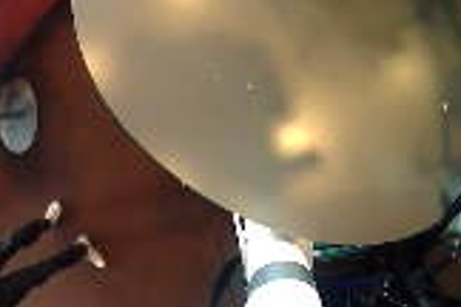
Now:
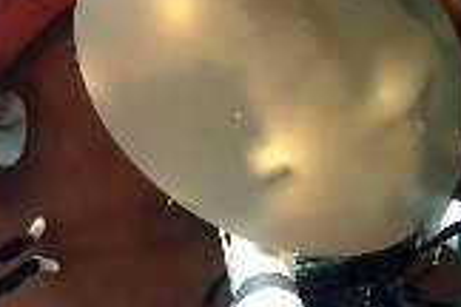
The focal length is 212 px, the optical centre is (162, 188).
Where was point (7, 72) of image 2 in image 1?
[12, 60]
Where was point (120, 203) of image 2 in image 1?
[134, 185]
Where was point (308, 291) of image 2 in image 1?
[325, 280]
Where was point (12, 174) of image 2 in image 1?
[26, 160]
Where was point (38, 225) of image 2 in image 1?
[54, 210]
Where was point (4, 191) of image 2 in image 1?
[18, 178]
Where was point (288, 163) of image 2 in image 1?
[309, 142]
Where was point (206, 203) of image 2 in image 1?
[219, 186]
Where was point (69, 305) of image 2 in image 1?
[87, 287]
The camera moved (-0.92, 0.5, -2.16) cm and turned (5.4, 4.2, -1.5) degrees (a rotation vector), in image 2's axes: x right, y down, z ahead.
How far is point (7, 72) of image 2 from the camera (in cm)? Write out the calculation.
Same point in image 1: (12, 60)
Lens distortion: too large to triangulate
Depth ≈ 134.2 cm
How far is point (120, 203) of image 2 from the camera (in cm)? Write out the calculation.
Same point in image 1: (134, 185)
Lens distortion: small
Corrected for the turn = (134, 185) rotated by (-5.4, -4.2, 1.5) degrees = (118, 204)
Parallax in x = 118 - 120 = -2 px, too small to triangulate
Depth ≈ 122.9 cm
